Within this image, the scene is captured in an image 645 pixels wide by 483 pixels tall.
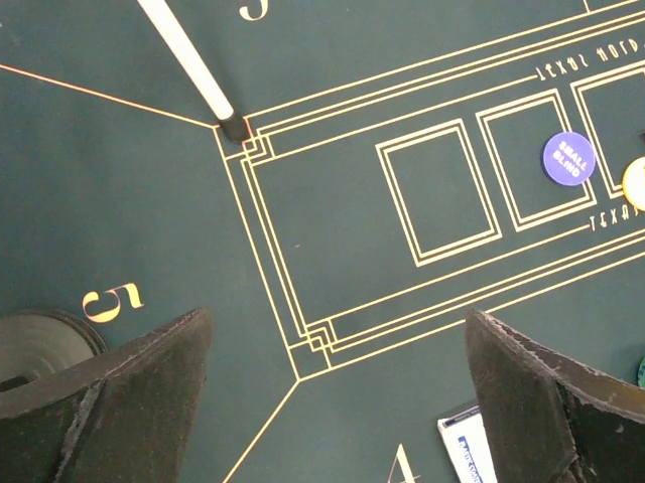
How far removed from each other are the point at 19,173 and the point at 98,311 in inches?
4.98

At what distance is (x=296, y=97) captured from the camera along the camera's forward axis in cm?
36.5

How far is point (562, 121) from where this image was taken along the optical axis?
0.362 m

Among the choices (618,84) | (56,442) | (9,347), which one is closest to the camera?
(56,442)

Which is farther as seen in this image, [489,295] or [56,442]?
[489,295]

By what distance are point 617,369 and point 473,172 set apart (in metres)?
0.213

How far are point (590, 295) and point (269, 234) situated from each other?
279mm

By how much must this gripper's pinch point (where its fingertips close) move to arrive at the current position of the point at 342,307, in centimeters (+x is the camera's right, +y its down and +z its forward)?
(1.1, 2.9, 20.8)

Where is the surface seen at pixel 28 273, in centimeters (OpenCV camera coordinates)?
(-23.0, 2.5, 36.0)

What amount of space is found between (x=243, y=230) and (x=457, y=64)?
0.231 meters

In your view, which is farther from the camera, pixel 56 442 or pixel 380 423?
pixel 380 423

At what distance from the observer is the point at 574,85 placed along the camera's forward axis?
36.3 cm

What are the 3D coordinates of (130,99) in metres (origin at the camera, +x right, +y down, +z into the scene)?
(-0.155, -0.116, 0.367)

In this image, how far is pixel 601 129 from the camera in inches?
14.21

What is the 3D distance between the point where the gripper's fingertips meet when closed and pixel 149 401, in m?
0.064

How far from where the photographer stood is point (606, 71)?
363 millimetres

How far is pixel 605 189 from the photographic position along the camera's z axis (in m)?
0.358

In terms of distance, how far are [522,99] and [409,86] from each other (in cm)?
10.0

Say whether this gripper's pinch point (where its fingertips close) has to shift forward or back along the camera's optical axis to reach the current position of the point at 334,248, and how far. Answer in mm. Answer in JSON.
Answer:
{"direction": "forward", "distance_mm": 211}

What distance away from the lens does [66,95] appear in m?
0.368

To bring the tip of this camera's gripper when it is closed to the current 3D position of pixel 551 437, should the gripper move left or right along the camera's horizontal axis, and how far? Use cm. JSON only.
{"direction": "right", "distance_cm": 3.9}

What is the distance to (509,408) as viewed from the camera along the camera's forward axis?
102mm

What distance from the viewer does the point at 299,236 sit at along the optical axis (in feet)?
1.179

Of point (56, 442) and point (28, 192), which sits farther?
point (28, 192)

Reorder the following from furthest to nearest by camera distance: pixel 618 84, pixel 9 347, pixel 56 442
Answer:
pixel 618 84
pixel 9 347
pixel 56 442

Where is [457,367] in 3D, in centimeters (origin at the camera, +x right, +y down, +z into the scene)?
(11.3, 10.6, 35.2)

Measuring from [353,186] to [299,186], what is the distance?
44mm
